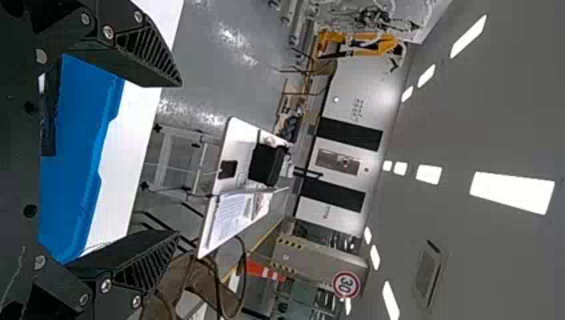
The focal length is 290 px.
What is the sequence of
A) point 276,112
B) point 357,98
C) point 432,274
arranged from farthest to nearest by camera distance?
point 357,98 > point 276,112 > point 432,274

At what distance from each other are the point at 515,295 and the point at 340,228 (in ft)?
23.55

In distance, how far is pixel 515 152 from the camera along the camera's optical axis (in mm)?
2710

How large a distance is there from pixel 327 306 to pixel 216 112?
28.922ft

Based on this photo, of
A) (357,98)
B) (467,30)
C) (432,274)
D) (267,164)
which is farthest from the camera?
(357,98)

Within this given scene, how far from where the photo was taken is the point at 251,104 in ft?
10.90

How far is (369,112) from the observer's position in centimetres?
905.9

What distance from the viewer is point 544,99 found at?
2.51 meters

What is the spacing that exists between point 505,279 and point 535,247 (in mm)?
403

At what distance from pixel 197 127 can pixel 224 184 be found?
1221mm

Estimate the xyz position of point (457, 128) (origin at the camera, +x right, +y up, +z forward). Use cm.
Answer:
(255.5, 43.8, 419.4)

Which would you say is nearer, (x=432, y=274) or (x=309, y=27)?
(x=432, y=274)

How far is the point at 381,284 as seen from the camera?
19.074 feet

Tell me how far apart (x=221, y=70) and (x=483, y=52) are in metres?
3.74

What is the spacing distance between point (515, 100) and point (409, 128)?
4.15 metres

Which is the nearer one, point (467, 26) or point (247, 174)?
point (247, 174)

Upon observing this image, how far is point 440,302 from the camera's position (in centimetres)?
333.0

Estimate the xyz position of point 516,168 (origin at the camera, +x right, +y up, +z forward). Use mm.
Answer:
(2149, -93, 2632)

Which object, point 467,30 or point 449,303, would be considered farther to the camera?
point 467,30

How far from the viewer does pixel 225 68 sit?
2.55 metres

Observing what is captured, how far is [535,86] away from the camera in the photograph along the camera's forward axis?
2.68 metres

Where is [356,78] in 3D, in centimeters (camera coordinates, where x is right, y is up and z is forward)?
(228.5, 251.4, 898.0)

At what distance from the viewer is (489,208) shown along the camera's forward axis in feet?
9.39
